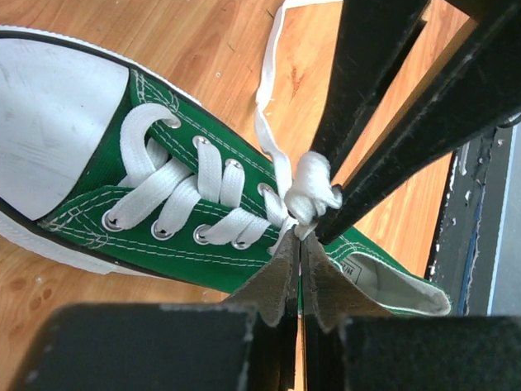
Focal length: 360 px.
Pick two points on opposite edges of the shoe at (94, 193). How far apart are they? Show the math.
Actual span: about 9.0 cm
Endpoints: (68, 263), (142, 66)
Span in pixels = sqrt((142 - 68)^2 + (263 - 66)^2) = 210 px
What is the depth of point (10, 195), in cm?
12.0
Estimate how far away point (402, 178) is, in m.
0.083
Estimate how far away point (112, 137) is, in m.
0.136
